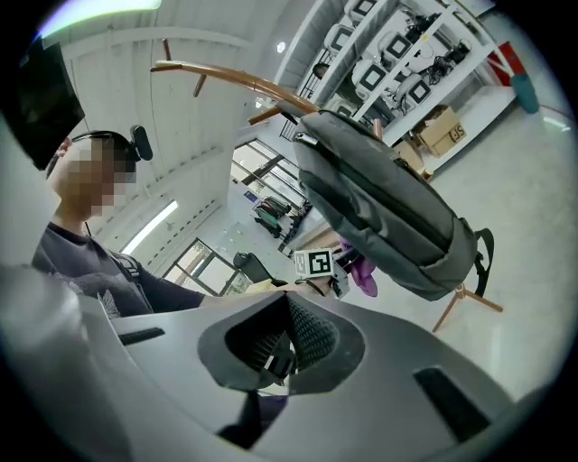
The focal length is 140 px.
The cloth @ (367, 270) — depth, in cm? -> 32.7 centimetres
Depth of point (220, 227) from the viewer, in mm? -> 3723 millimetres
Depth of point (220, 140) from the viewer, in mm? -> 2244 millimetres
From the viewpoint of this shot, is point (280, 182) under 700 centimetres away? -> Yep
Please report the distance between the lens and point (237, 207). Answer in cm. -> 416.1 centimetres
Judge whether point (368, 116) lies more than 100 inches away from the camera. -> Nope
